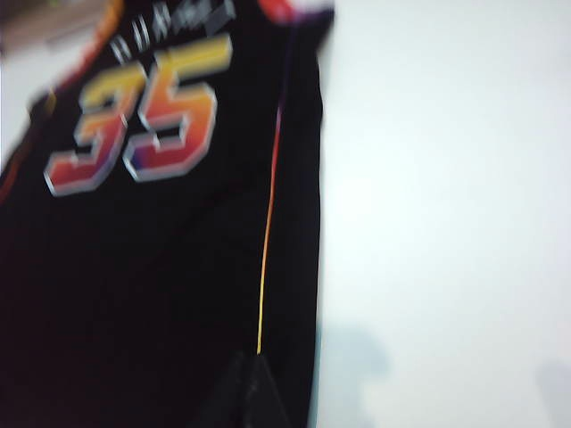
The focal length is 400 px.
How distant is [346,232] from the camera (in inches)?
11.18

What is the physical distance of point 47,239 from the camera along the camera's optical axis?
1.368 ft

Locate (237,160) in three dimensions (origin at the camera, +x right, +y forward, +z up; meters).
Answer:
(-0.046, 0.351, 0.046)

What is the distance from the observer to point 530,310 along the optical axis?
0.217 m

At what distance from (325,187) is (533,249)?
141 millimetres

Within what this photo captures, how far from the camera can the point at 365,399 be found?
9.13 inches

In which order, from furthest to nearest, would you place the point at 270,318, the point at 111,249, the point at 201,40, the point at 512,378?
the point at 201,40
the point at 111,249
the point at 270,318
the point at 512,378

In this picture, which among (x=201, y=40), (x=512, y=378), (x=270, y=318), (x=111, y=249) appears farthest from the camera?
(x=201, y=40)

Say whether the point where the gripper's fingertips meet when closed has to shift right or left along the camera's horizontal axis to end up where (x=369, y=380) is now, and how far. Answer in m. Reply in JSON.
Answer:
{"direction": "right", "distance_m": 0.055}

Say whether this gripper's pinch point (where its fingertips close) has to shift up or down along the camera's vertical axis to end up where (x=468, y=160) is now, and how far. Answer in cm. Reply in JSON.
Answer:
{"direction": "up", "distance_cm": 7.2}

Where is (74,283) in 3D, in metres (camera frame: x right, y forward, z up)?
(-0.196, 0.371, -0.064)

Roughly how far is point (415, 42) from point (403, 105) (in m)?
0.067

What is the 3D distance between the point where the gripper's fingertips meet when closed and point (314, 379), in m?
0.168

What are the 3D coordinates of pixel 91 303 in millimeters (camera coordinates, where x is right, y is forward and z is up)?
(-172, 352, -78)

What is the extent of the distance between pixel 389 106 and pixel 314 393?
0.216 meters

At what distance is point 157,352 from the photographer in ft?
0.991

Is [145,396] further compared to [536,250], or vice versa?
[145,396]

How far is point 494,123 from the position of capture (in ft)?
0.904

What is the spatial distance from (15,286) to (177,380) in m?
0.227

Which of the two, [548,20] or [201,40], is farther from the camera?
[201,40]

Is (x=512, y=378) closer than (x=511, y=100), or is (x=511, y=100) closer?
(x=512, y=378)

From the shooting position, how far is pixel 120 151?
0.437 meters

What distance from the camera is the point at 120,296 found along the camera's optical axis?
0.340 meters

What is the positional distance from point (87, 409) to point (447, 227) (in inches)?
11.44

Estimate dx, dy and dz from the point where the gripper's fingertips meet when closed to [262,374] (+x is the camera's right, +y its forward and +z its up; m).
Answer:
(0.003, -0.009, 0.003)

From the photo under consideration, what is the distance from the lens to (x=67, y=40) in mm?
647

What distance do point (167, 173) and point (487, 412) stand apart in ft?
1.033
